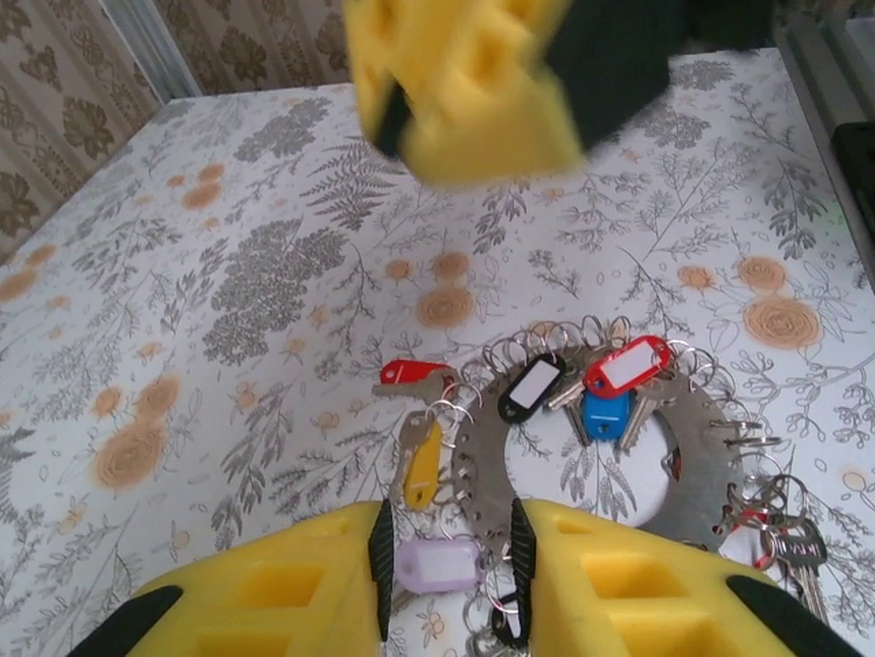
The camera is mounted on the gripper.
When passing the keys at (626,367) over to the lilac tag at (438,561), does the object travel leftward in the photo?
yes

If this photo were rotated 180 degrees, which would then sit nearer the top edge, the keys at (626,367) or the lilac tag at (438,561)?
the lilac tag

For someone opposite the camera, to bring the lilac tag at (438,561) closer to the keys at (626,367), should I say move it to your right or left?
left

